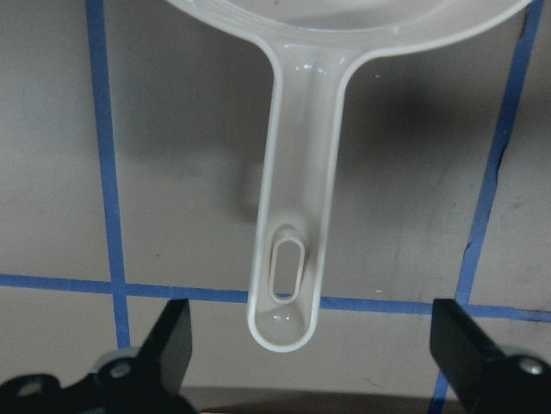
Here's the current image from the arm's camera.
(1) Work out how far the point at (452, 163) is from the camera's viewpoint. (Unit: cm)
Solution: 24.5 cm
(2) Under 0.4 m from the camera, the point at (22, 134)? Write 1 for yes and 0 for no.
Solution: 1
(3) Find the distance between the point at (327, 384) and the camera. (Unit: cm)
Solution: 30.4 cm
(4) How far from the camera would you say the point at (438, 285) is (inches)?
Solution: 10.8 in
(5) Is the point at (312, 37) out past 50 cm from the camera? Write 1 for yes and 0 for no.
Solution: 0
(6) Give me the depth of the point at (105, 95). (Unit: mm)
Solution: 236 mm
